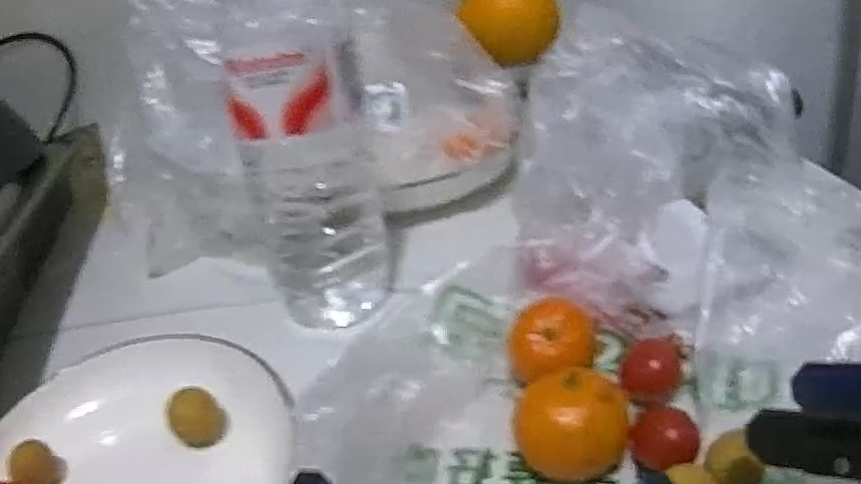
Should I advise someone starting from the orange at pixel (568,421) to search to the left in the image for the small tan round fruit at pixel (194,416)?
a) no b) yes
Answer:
b)
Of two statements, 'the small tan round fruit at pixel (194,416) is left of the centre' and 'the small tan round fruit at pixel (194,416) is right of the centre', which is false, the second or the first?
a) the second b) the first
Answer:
a)
